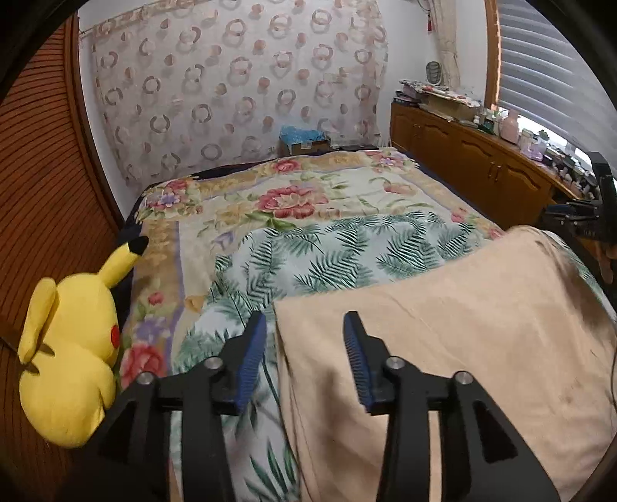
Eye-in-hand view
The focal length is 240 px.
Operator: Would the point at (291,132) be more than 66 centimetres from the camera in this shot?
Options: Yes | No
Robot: Yes
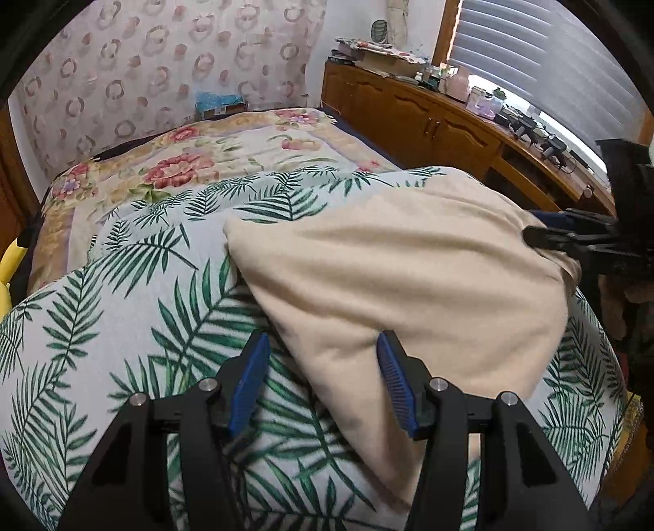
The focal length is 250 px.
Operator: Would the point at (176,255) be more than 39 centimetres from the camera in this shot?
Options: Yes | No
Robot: No
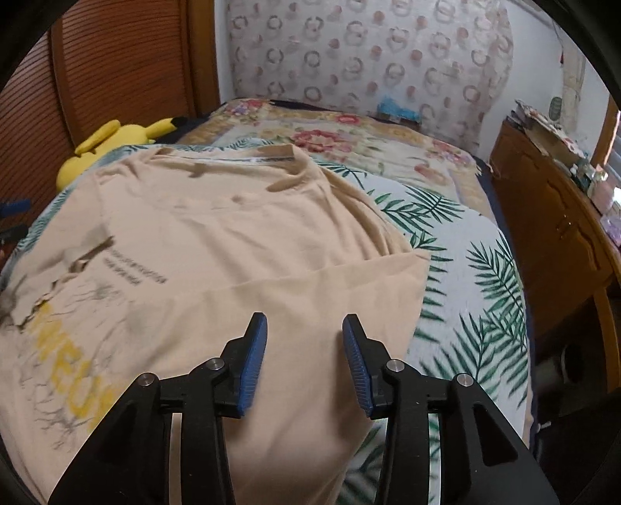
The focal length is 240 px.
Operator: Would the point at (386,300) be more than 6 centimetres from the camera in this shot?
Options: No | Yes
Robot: Yes
